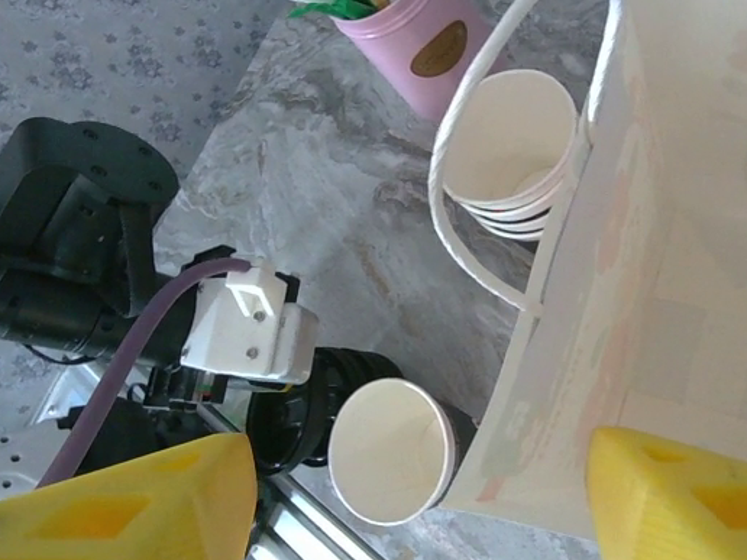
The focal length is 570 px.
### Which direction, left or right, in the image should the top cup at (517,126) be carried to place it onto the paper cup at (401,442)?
left

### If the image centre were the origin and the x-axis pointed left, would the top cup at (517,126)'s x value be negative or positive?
negative

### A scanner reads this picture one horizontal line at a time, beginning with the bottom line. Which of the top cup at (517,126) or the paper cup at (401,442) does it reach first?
the paper cup

